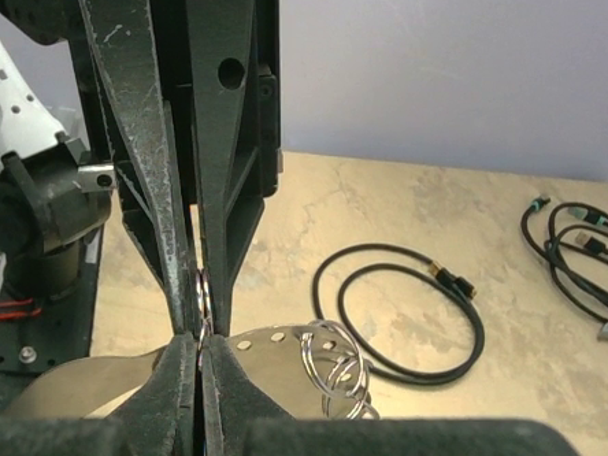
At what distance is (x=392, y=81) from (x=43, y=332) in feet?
1.71

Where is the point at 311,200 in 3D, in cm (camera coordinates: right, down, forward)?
(0.6, -3.3, 71.6)

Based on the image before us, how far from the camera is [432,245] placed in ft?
2.33

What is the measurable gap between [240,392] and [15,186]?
1.203ft

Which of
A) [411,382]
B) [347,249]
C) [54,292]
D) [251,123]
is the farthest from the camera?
[347,249]

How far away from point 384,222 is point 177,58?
558 mm

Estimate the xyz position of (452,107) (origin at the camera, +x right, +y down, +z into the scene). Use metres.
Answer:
(0.191, -0.159, 0.819)

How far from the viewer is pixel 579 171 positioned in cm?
94.4

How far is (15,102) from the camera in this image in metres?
0.42

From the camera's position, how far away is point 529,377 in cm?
59.8

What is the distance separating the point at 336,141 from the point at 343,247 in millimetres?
206

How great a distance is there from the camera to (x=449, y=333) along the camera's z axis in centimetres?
61.1

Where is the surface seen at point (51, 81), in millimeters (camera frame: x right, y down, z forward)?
(-309, -180, 688)

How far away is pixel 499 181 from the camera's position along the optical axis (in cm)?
85.1

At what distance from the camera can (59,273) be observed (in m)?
0.48

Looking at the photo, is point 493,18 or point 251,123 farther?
point 493,18

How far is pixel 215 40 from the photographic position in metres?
0.17

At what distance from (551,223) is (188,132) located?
67.9 centimetres

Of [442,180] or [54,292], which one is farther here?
[442,180]

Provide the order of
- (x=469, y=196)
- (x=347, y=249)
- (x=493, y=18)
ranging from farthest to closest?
(x=469, y=196)
(x=493, y=18)
(x=347, y=249)

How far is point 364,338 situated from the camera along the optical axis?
57.6 centimetres

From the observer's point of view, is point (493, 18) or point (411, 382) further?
point (493, 18)

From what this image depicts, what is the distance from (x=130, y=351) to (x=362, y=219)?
1.069 feet
